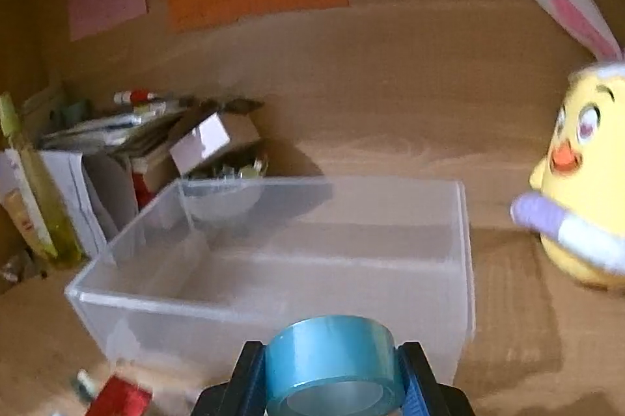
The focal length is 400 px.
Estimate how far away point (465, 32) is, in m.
0.319
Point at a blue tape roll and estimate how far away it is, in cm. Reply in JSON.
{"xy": [334, 374], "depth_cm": 9.5}
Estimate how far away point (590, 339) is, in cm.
24.5
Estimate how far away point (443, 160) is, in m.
0.401
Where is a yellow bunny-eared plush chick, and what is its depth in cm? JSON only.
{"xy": [620, 162], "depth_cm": 21.1}
